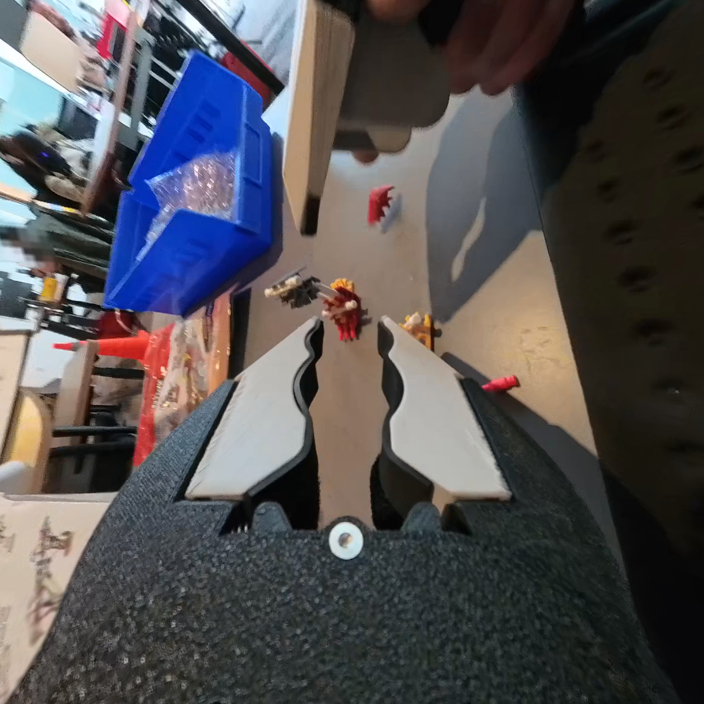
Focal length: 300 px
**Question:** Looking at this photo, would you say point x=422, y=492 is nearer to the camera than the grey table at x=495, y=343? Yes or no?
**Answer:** yes

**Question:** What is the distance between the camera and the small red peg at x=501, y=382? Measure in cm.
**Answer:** 15.8 centimeters

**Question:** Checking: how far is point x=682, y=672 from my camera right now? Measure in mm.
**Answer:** 96 millimeters

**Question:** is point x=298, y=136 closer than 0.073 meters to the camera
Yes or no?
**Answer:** no

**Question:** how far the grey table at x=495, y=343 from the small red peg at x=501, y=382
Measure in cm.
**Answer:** 2.4 centimeters

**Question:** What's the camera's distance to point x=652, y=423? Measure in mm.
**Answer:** 108 millimeters

